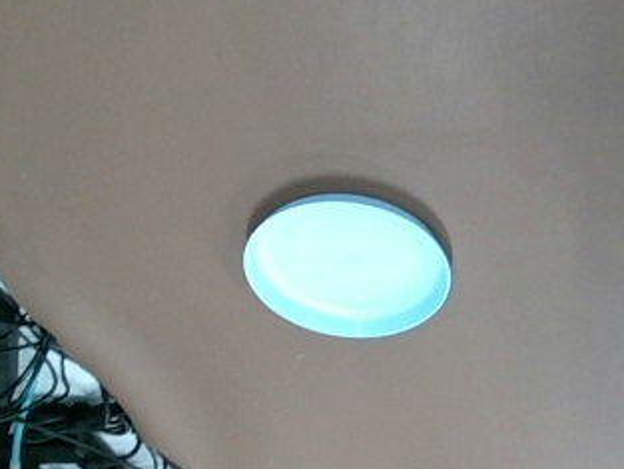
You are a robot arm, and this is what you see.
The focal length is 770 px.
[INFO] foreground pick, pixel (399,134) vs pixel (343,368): Pixel (399,134)
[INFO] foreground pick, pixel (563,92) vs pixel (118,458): Pixel (563,92)
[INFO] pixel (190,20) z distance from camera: 0.56m
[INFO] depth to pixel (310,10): 0.54m
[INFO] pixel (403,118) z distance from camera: 0.59m
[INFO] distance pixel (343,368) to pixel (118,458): 0.39m
